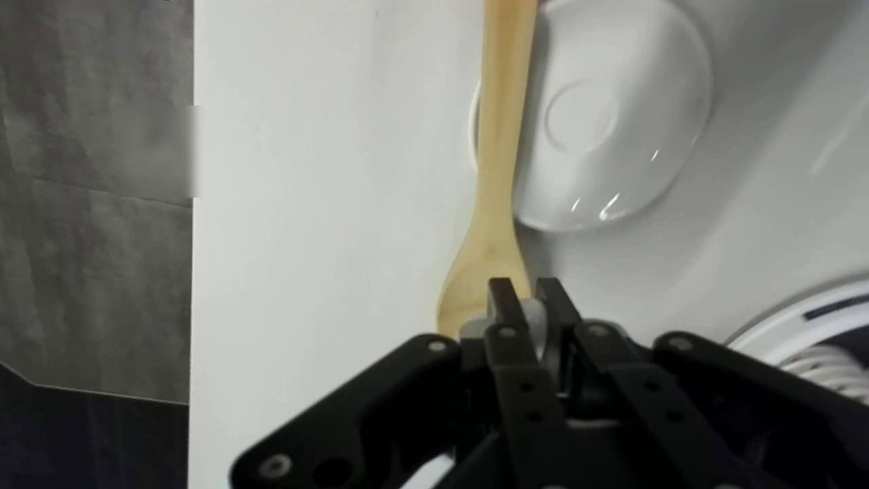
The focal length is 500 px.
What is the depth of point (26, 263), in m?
1.354
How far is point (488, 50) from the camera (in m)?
0.221
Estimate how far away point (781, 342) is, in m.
0.328
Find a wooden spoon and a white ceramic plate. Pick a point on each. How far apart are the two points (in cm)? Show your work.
Wooden spoon: at (490, 235), depth ≈ 27.6 cm
White ceramic plate: at (645, 128), depth ≈ 26.3 cm
Offset across the image ≈ 9.8 cm
Depth offset = 27.6 − 26.3 = 1.3 cm
Distance = √(offset across the image² + depth offset²) = √(9.8² + 1.3²) = 9.9 cm
